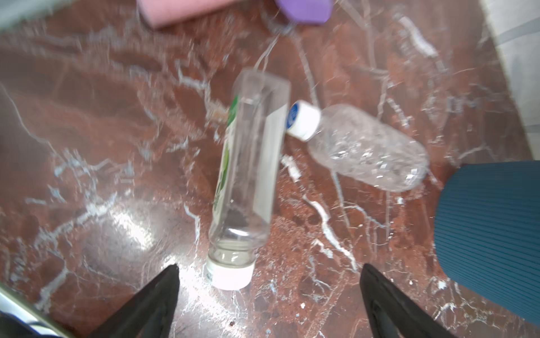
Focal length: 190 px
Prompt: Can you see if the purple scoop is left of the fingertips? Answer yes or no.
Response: no

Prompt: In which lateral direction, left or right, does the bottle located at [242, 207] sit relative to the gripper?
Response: left

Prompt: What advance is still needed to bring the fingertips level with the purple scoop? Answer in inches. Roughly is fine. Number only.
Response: 7

